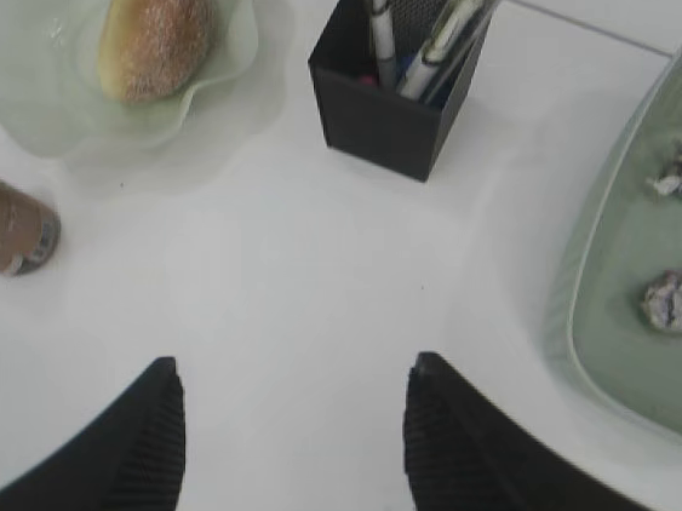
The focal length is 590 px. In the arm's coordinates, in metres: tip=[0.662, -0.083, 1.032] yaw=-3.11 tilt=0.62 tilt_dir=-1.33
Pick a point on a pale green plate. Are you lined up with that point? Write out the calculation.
Pale green plate: pixel (23, 36)
Where the gripper would land if lowered straight down: (343, 360)
Offset right in the image: about -0.224 m
Offset up in the image: about 0.231 m
Image right, in the arm's axes = (cos(yaw), sin(yaw)) = (cos(-3.11), sin(-3.11)) = (-1.000, -0.032)
Image up, in the arm's axes = (-sin(yaw), cos(yaw)) = (0.032, -1.000)
Move = offset right * image right + offset up * image up = -0.224 * (-1.000, -0.032) + 0.231 * (0.032, -1.000) = (0.231, -0.224) m
Goal = tip + move = (0.662, -0.083) + (0.231, -0.224) = (0.893, -0.307) m
Length of the move = sqrt(0.231^2 + (-0.224)^2) = 0.322 m
Lined up (within 0.02 m)? 0.322 >= 0.02, so no
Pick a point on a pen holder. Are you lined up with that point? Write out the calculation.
Pen holder: pixel (393, 131)
Where the gripper would land if lowered straight down: (343, 360)
Offset right in the image: about 0.033 m
Offset up in the image: about 0.123 m
Image right, in the arm's axes = (cos(yaw), sin(yaw)) = (cos(-3.11), sin(-3.11)) = (-1.000, -0.032)
Image up, in the arm's axes = (-sin(yaw), cos(yaw)) = (0.032, -1.000)
Move = offset right * image right + offset up * image up = 0.033 * (-1.000, -0.032) + 0.123 * (0.032, -1.000) = (-0.029, -0.124) m
Goal = tip + move = (0.662, -0.083) + (-0.029, -0.124) = (0.633, -0.207) m
Length of the move = sqrt((-0.029)^2 + (-0.124)^2) = 0.127 m
Lined up (within 0.02 m)? 0.127 >= 0.02, so no
